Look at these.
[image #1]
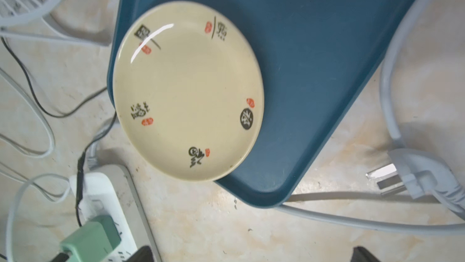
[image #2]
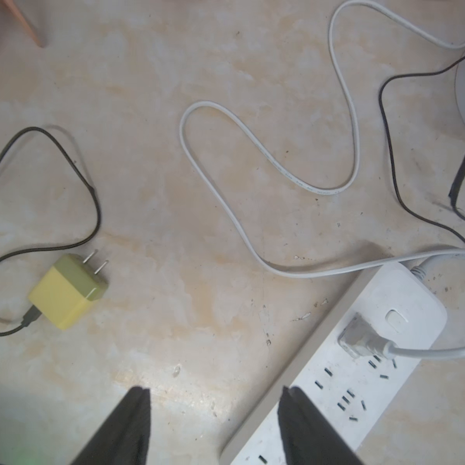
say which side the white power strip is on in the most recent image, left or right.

Right.

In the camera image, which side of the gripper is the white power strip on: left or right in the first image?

Left.

